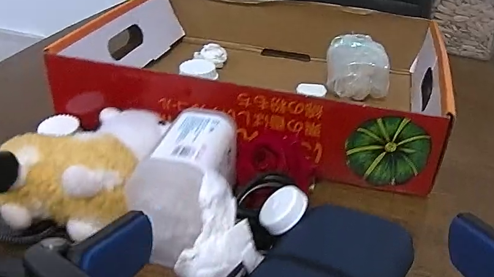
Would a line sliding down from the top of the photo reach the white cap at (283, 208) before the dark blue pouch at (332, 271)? yes
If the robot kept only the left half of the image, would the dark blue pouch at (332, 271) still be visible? no
